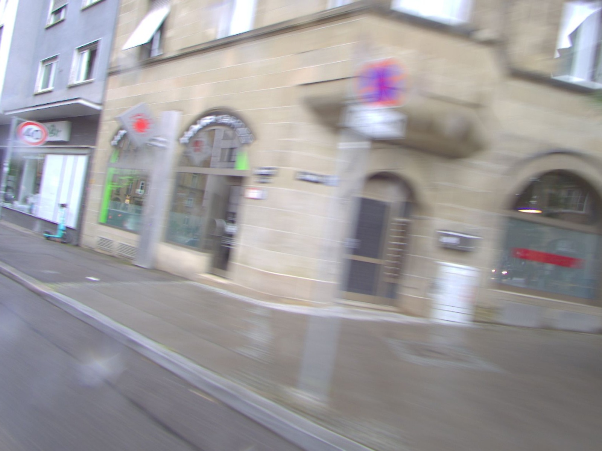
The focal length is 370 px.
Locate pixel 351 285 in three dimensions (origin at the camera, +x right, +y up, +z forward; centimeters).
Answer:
(103, -117, 740)

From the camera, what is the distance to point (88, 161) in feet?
40.8

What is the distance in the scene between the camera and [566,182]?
29.2 feet

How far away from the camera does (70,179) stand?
43.2 ft

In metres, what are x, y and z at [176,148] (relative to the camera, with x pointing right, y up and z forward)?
(-3.05, 1.81, 9.38)

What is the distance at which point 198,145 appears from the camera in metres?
9.84

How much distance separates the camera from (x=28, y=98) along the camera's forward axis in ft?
55.9

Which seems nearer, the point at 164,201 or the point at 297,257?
the point at 297,257

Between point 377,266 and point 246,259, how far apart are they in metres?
2.65

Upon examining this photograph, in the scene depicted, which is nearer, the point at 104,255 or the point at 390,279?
the point at 390,279

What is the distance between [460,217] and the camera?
7.24 meters

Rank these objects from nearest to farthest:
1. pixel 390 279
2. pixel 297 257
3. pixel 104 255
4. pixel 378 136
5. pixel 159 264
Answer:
pixel 378 136 → pixel 297 257 → pixel 390 279 → pixel 159 264 → pixel 104 255

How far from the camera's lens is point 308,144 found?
7.01 m

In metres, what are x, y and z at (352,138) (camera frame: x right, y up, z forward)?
(0.45, 0.73, 3.24)

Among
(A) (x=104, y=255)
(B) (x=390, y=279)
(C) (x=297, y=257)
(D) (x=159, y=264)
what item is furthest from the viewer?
(A) (x=104, y=255)

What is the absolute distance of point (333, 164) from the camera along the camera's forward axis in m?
7.03

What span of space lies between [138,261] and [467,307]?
7731 mm

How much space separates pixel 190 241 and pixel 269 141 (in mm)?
3045

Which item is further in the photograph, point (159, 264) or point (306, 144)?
point (159, 264)

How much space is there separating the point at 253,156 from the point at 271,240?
1760 millimetres

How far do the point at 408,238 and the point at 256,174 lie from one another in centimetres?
330

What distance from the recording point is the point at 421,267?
720cm

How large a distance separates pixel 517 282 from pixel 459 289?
5.60ft
